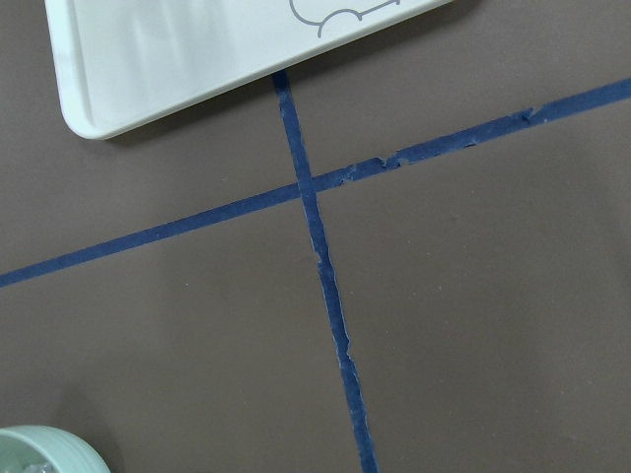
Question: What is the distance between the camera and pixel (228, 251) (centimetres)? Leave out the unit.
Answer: 30.2

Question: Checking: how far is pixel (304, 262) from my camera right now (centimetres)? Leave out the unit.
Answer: 28.4

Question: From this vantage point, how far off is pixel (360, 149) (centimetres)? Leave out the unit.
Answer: 27.5

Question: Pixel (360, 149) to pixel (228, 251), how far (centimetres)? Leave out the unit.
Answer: 10.9

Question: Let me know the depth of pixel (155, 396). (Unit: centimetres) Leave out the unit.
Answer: 31.6

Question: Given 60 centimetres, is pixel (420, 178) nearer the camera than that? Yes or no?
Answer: Yes.

